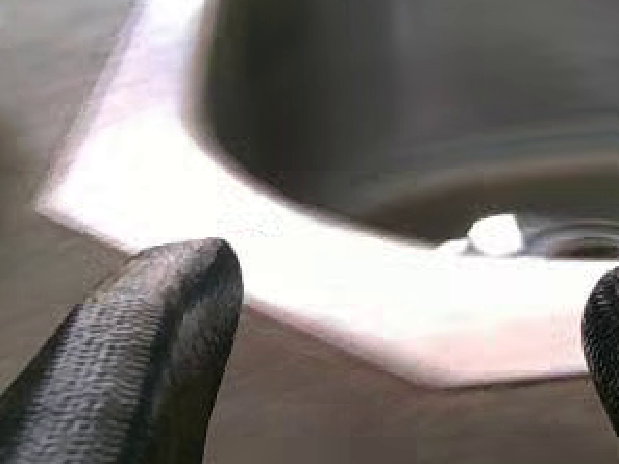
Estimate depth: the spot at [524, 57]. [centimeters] 56.5 centimeters from the camera.
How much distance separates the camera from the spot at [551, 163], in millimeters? I'd say 576 millimeters.
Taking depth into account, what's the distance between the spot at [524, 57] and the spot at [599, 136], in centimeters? About 7.9 centimeters apart.
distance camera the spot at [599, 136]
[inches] Somewhere near 22.8 inches.
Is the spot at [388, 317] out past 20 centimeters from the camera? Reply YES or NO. NO
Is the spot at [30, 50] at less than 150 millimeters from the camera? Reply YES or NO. NO
